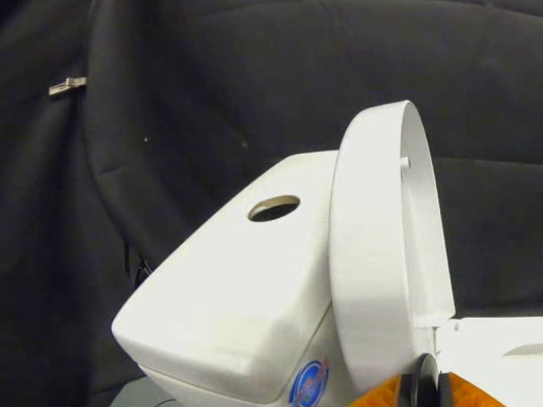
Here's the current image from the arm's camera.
**How far is the tank at x=231, y=304 from me, looking through this camera? (Unit: millimeters) Roughly is fine. Return JSON.**
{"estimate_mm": 185}

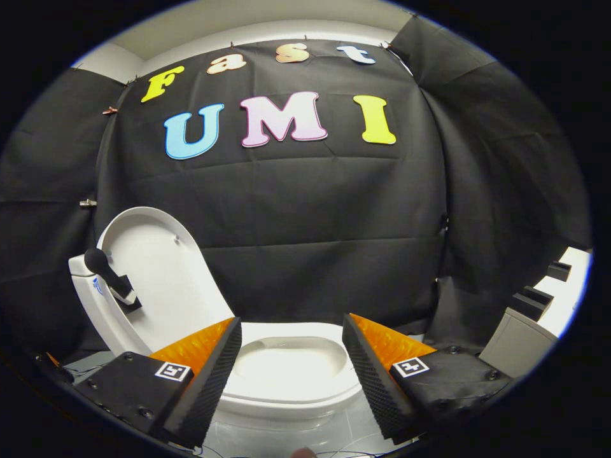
**How far is point x=170, y=364 from me, looking through this camera? (Unit: millimeters) Roughly is fine. Return JSON.**
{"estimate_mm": 63}

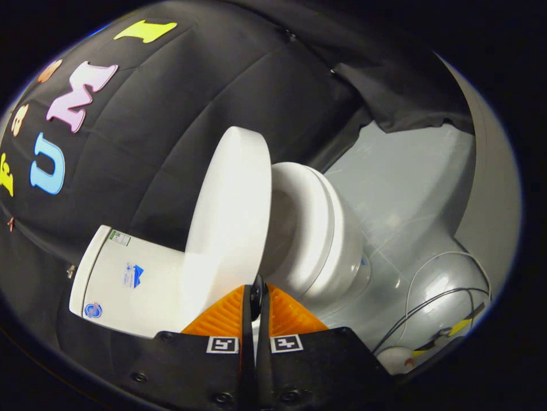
**How far is point x=155, y=119 from me, looking through this camera? (Unit: millimeters) Roughly is fine. Return JSON.**
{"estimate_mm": 498}

